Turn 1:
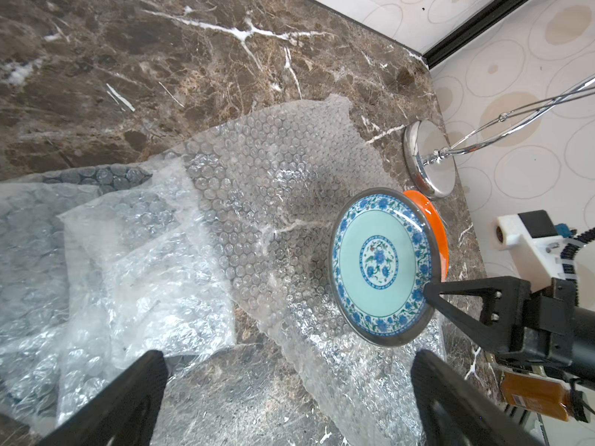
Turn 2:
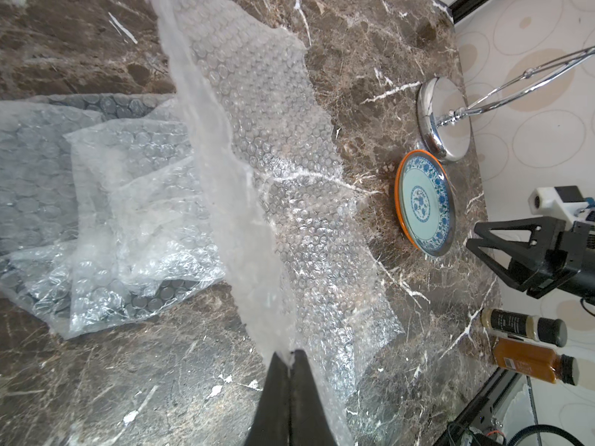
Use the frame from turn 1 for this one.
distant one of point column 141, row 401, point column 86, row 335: Point column 86, row 335.
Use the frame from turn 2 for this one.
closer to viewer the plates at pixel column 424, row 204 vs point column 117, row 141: Point column 117, row 141.
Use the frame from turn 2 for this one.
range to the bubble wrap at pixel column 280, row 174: 27.2 centimetres.
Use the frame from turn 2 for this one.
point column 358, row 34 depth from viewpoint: 37.0 centimetres.
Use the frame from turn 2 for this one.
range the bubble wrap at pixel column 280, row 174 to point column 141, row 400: 22.0 centimetres.
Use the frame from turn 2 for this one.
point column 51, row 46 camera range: 17.3 centimetres.
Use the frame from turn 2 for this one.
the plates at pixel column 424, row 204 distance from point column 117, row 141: 40.2 centimetres.
